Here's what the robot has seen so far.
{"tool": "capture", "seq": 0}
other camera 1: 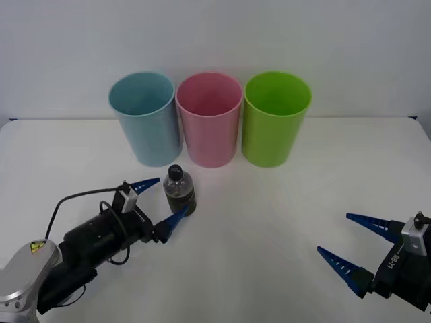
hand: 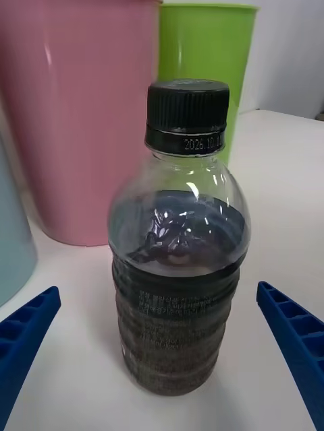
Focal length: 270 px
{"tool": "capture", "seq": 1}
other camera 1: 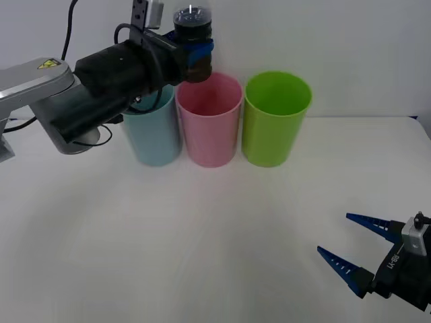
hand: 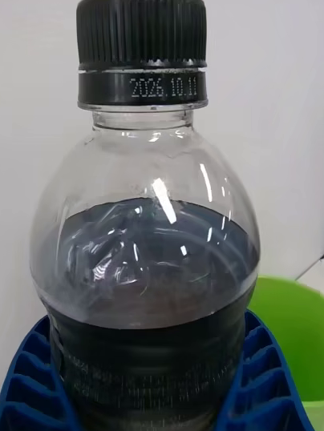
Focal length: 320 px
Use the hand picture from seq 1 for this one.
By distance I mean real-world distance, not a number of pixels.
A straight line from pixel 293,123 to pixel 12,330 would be four hundred fifty-two millimetres long.
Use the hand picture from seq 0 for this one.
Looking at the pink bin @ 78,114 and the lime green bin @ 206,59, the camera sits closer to the pink bin.
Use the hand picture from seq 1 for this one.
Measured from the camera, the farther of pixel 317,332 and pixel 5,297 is pixel 317,332.
